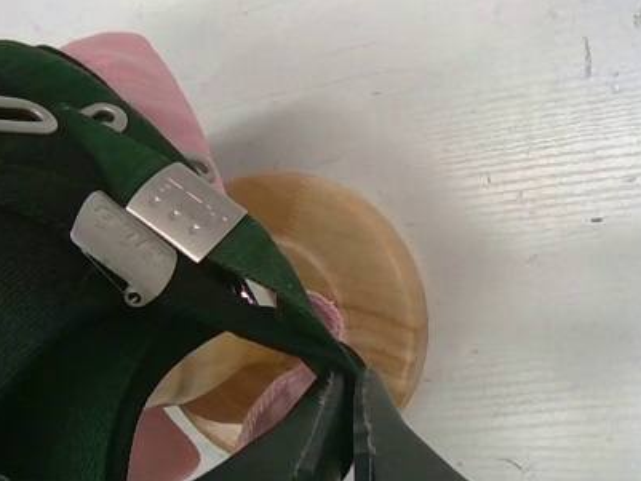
Operator: Which side edge of the image is the metal buckle not close to, left or right?
A) left B) right
Robot: B)
Operator: Reading the photo left to right like a line of English text, do you come to the metal buckle after or before the photo's centre?
A) before B) after
Robot: A)
